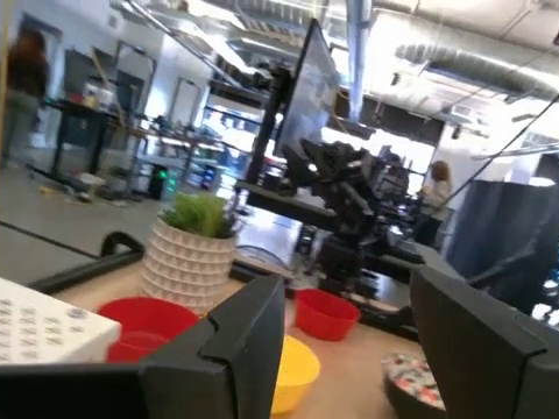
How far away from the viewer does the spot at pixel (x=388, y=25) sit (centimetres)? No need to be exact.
398 cm.
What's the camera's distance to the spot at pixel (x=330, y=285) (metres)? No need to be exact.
0.78 m.
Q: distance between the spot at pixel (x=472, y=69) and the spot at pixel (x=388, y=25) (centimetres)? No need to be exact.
105 cm.
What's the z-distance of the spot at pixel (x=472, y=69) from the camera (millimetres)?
3995 mm.
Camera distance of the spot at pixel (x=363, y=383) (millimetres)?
518 mm.
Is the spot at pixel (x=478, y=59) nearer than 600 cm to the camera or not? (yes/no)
Yes.
